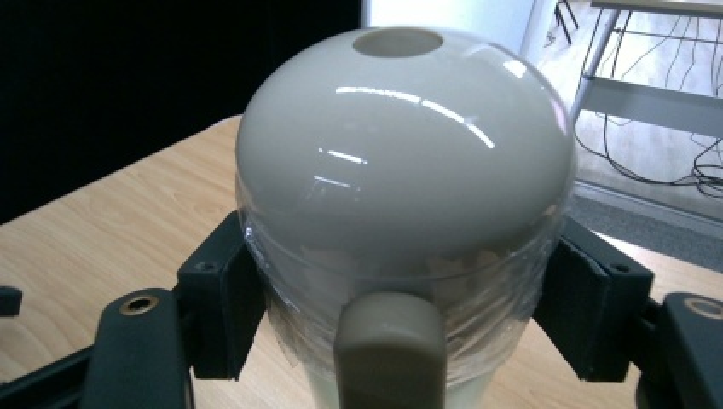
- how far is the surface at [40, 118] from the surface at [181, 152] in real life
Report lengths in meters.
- Roughly 0.696 m in a straight line.
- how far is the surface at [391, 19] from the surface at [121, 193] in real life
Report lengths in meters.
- Roughly 1.623 m in a straight line.
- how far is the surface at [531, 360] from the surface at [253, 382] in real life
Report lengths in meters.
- Roughly 0.210 m in a straight line.
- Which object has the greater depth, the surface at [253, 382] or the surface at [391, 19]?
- That's the surface at [391, 19].
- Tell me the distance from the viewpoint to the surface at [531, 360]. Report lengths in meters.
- Its depth is about 0.285 m.
